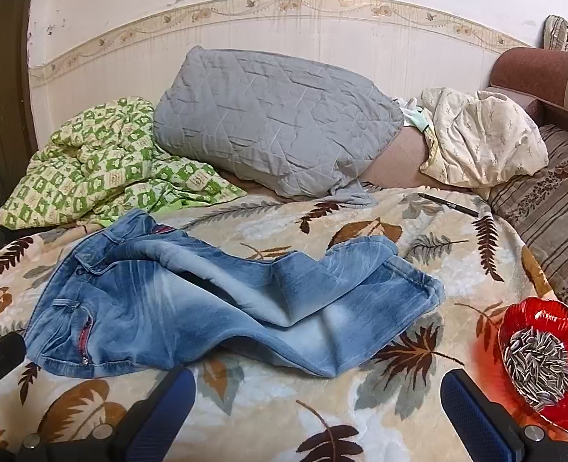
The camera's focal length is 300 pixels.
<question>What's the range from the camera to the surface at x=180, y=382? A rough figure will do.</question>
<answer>approximately 4 inches</answer>
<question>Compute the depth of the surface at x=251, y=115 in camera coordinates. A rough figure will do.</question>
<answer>approximately 25 inches</answer>
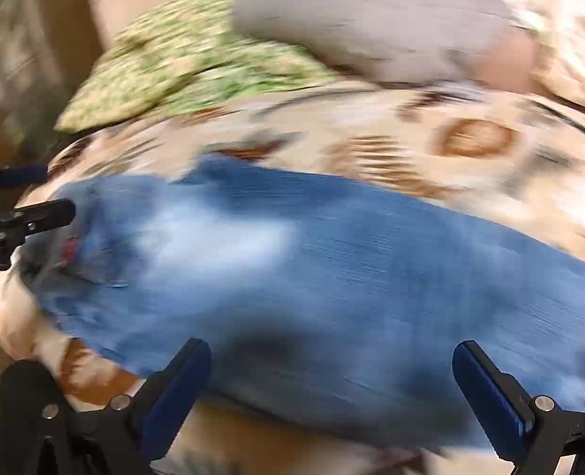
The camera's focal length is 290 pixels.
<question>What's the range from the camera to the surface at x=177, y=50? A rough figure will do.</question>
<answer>approximately 18 inches</answer>
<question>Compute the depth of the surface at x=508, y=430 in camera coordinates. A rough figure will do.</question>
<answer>approximately 2 inches</answer>
